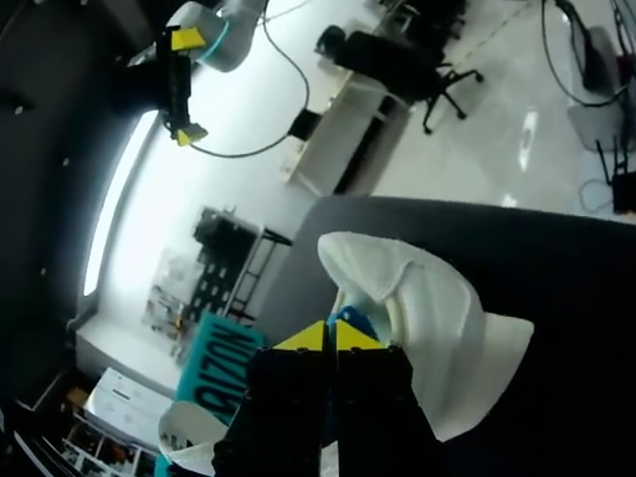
the spot at x=411, y=13 depth (feet) ... 7.3
the spot at x=385, y=186 observed depth (feet) ... 7.4
more remote of the spot at x=287, y=92 and the spot at x=296, y=288 ... spot at x=287, y=92
true distance the spot at x=323, y=175 to the spot at x=295, y=209 (feet) ... 1.8
